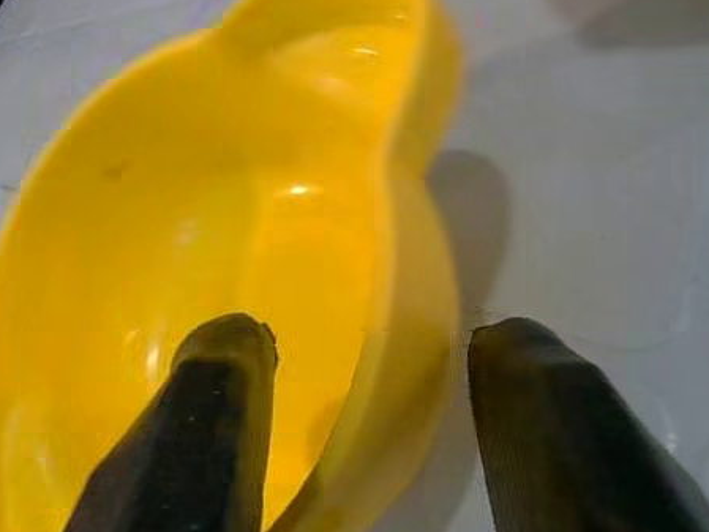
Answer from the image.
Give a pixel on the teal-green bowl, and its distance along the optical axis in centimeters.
I can't answer that: there isn't a teal-green bowl in the photo.
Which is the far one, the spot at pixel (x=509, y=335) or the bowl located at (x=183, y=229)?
The bowl located at (x=183, y=229).
